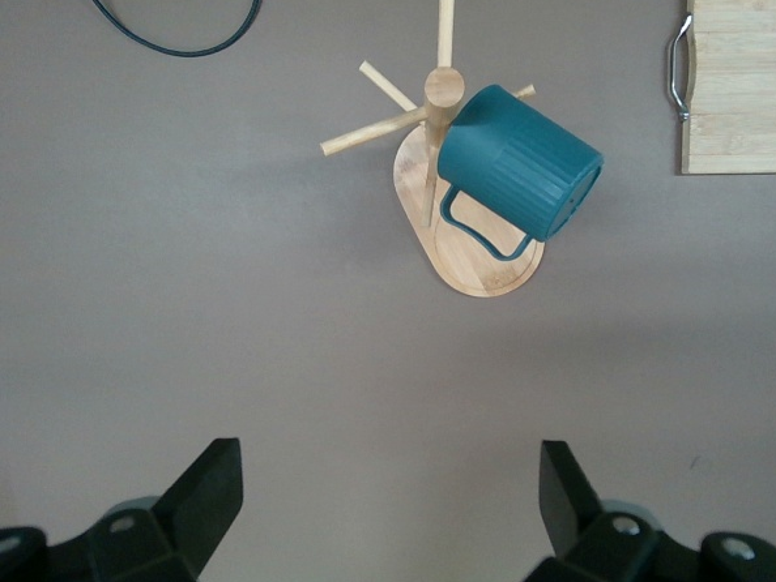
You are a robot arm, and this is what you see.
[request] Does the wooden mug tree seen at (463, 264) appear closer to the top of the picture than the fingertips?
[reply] Yes.
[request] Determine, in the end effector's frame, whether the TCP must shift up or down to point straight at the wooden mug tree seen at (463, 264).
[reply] Go up.
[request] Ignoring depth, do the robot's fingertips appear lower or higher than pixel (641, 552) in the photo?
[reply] The robot's fingertips are higher in the photo.
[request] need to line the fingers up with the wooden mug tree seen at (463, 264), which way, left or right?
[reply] Pretty sure it's right.
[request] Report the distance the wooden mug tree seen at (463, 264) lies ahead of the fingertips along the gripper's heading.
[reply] Looks like 43.8 cm.
